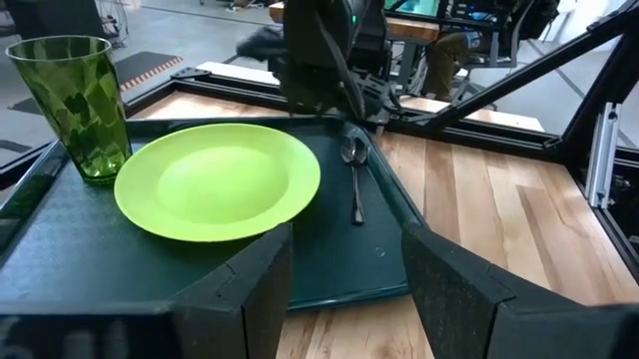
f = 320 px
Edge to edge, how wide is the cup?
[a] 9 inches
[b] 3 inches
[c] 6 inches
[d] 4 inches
b
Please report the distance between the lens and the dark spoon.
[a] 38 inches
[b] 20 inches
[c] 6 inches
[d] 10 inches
b
